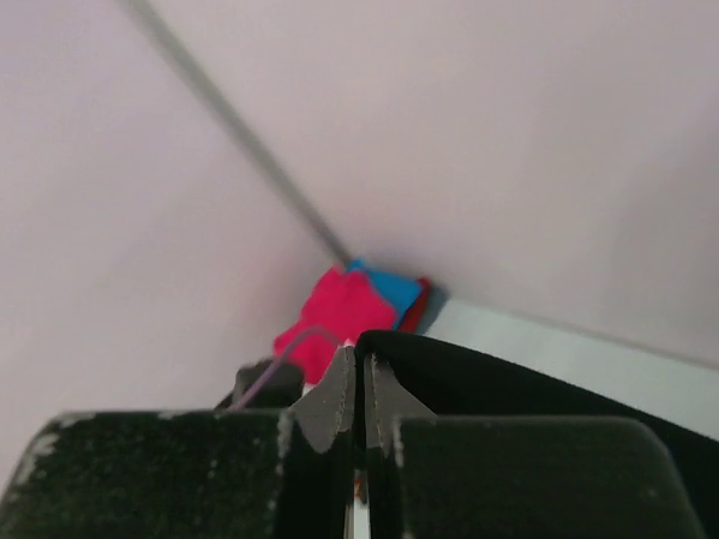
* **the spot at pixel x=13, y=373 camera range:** 29.8 in
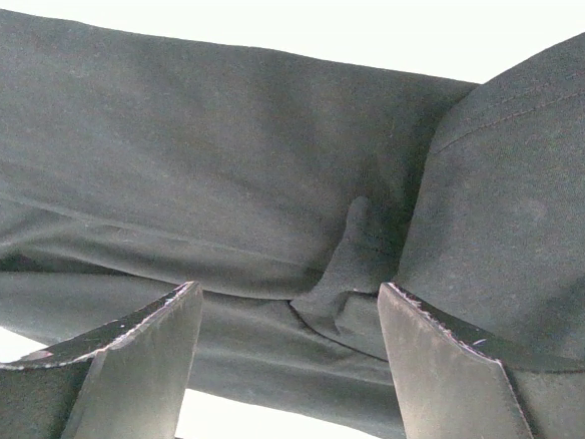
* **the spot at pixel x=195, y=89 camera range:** 7.2 in
